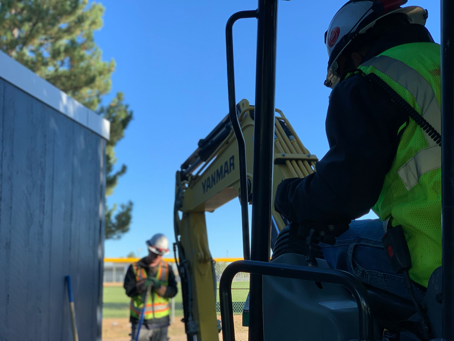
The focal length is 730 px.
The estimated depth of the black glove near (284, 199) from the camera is 2.0 metres.
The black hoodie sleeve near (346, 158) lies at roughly 1.8 metres from the camera.
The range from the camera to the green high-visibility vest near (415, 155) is 1.8 metres.
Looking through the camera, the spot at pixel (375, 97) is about 1.8 metres away.
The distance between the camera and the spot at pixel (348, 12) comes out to 2.0 metres.
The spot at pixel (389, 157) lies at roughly 1.9 metres from the camera.
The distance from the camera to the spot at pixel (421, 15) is 2.0 metres.
